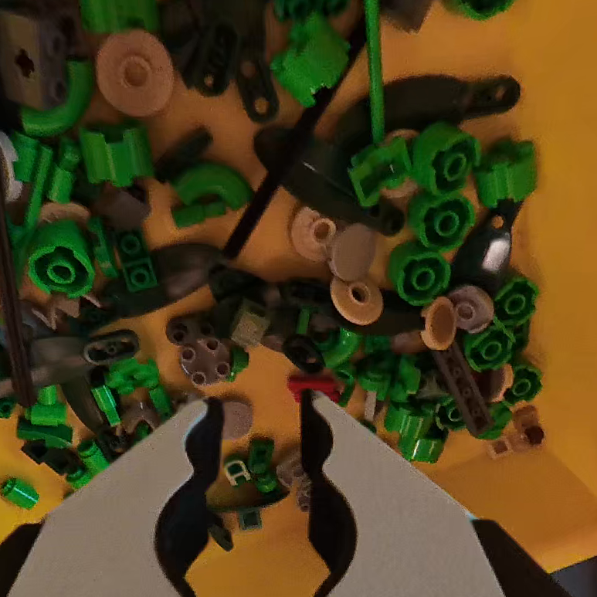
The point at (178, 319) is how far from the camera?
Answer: approximately 182 millimeters
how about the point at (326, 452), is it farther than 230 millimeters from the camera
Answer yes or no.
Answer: no
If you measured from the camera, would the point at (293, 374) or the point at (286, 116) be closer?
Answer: the point at (286, 116)
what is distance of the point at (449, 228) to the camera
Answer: approximately 183 millimeters
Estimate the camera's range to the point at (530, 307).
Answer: approximately 202 millimeters
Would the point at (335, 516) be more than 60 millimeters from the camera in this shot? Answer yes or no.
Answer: yes
